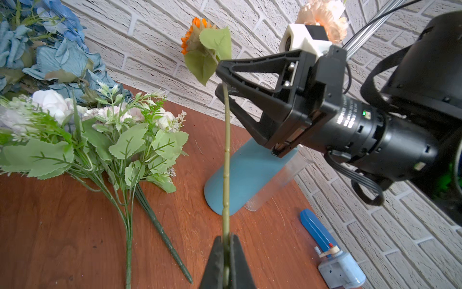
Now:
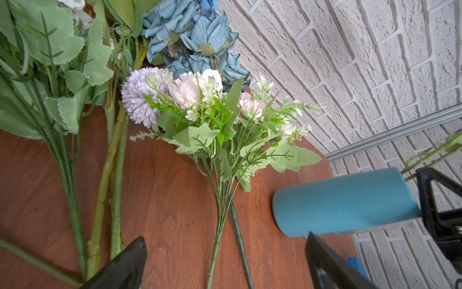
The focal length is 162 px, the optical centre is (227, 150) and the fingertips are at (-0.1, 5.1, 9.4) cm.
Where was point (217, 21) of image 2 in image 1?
[64, 48]
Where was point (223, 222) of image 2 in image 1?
[130, 227]
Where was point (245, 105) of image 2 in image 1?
[95, 112]
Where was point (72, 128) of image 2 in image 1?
out of view
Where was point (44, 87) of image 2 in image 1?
out of view
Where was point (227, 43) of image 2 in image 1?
[89, 65]
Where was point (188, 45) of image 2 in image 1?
[37, 76]
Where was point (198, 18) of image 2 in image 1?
[39, 50]
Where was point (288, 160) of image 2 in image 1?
[173, 147]
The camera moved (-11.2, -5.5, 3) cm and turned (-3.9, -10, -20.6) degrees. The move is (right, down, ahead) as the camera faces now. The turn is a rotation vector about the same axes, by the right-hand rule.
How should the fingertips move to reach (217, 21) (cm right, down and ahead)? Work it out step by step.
In image 1: (64, 48)
Lens distortion: small
Corrected for the turn = (64, 48) rotated by (3.9, 10, 20.6) degrees = (148, 3)
Shift in x = 148 - 217 = -69 px
Pixels from centre = 148 - 227 = -79 px
Depth = (focal length × move right - pixels from centre × move ahead) / shift = (162 × (-11.2) - (-79) × 3) / (-69) = (-1814.4 - (-237)) / (-69) = -1577.4 / (-69) = 22.9 cm
Right of the camera ≈ -1.4 cm
Down from the camera ≈ -17.0 cm
Offset = (right, down, depth) - fingertips = (-1.4, -17.0, 22.9) - (-0.1, 5.1, 9.4) = (-1.3, -22.1, 13.5) cm
Between the fingers? no
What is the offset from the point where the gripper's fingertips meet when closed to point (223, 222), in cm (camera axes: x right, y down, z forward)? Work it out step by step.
In image 1: (130, 227)
Lens distortion: small
Corrected for the turn = (130, 227) rotated by (3.9, 10, 20.6) degrees = (150, 178)
Shift in x = 150 - 223 = -73 px
Pixels from centre = 150 - 227 = -77 px
Depth = (focal length × move right - pixels from centre × move ahead) / shift = (162 × (-11.2) - (-77) × 3) / (-73) = (-1814.4 - (-231)) / (-73) = -1583.4 / (-73) = 21.7 cm
Right of the camera ≈ -0.5 cm
Down from the camera ≈ 8.9 cm
Offset = (right, down, depth) - fingertips = (-0.5, 8.9, 21.7) - (-0.1, 5.1, 9.4) = (-0.4, 3.8, 12.3) cm
Between the fingers? no
